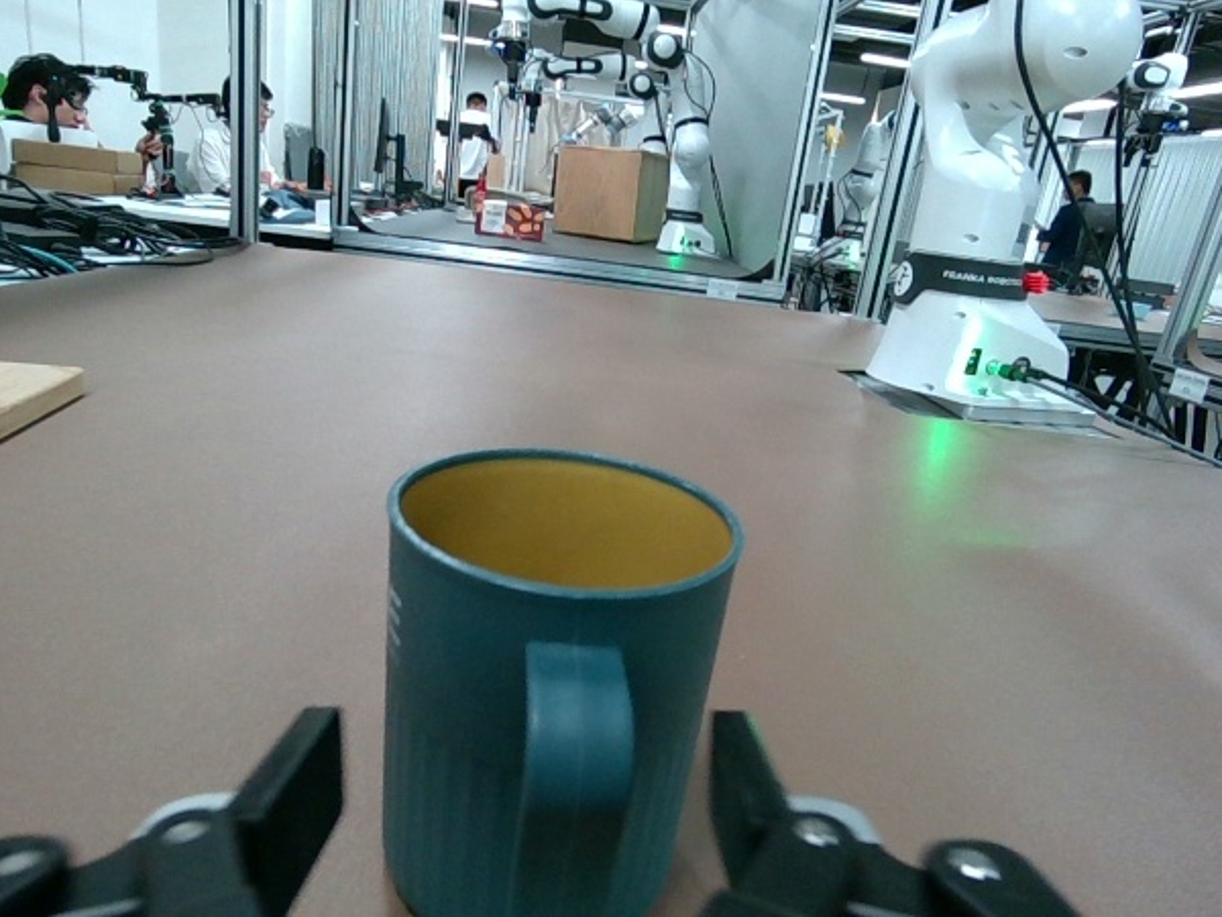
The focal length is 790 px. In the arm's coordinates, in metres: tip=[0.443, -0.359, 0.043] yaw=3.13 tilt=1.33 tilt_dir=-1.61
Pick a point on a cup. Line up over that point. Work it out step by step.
Cup: pixel (554, 683)
Where the gripper would land: below the picture
Error right in the picture ~ 0.003 m
Error up in the picture ~ -0.019 m (measured parallel to the ground, though from here the point appears above the landing spot)
Picture right, in the arm's axes = (cos(yaw), sin(yaw)) = (cos(3.13), sin(3.13)) = (-1.000, 0.012)
Picture up, in the arm's axes = (-sin(yaw), cos(yaw)) = (-0.012, -1.000)
Move = error right * picture right + error up * picture up = 0.003 * (-1.000, 0.012) + (-0.019) * (-0.012, -1.000) = (-0.003, 0.019) m
Goal = tip + move = (0.443, -0.359) + (-0.003, 0.019) = (0.440, -0.340) m
Distance to move = sqrt((-0.003)**2 + 0.019**2) = 0.019 m
Already lined up (within 0.02 m)? 0.019 < 0.02, so yes
